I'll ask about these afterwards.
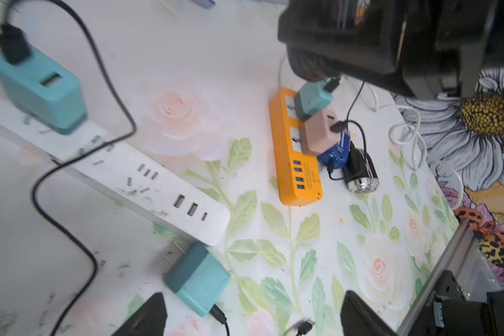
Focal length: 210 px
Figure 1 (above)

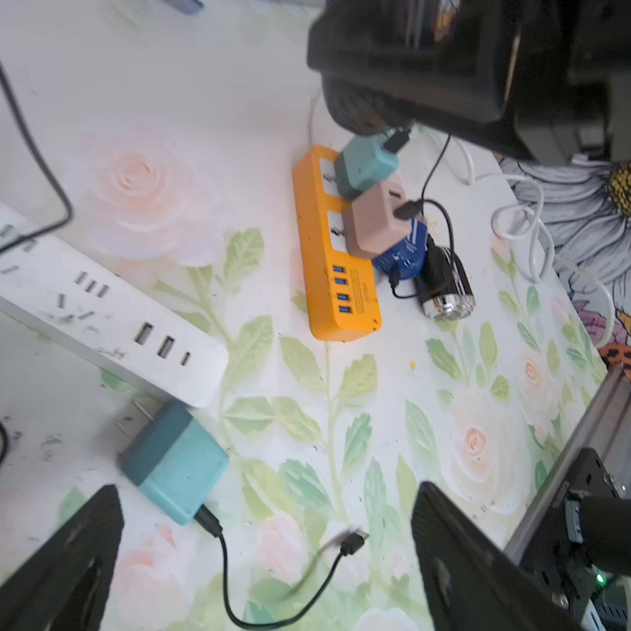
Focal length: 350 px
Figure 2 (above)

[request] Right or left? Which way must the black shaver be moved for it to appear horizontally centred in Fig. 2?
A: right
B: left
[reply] B
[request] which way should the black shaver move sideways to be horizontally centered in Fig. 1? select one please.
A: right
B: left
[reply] B
